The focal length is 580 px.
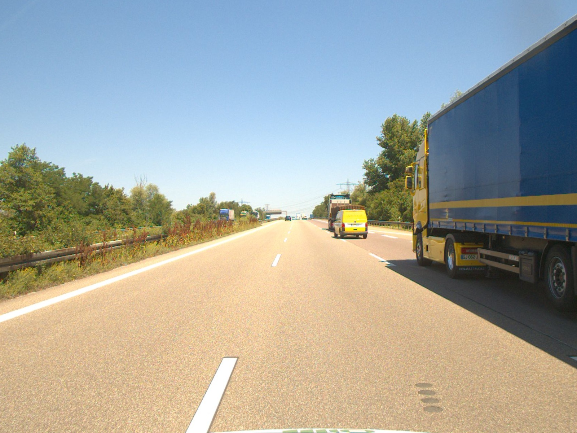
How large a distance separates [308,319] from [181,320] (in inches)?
74.3

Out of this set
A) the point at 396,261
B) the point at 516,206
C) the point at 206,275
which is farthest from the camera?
the point at 396,261

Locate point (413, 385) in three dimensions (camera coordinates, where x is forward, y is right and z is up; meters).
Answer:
(5.18, 1.12, -1.43)

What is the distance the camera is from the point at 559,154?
8475 mm

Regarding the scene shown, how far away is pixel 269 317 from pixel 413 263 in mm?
10035

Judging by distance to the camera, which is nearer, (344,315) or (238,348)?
(238,348)

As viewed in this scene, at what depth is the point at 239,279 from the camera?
556 inches

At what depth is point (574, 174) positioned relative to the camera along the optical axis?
803 centimetres

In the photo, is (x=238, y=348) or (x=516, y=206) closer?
(x=238, y=348)

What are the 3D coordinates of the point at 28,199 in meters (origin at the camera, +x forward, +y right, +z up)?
(60.33, -26.76, 1.63)

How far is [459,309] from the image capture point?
30.6 ft

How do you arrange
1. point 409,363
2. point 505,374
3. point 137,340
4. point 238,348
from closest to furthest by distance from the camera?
point 505,374 < point 409,363 < point 238,348 < point 137,340

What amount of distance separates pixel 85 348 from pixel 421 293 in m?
6.55

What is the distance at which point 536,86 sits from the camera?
9163mm

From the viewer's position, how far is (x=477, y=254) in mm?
12568

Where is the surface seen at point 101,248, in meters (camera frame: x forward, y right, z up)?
(18.46, -5.90, -0.97)

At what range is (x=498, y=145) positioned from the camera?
36.1 ft

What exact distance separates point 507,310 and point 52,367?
6.60 meters

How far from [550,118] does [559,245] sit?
2.31 metres

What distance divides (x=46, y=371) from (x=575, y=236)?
22.4ft

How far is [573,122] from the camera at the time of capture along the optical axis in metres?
8.07

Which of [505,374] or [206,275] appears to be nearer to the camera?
[505,374]

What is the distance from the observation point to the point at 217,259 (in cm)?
2069
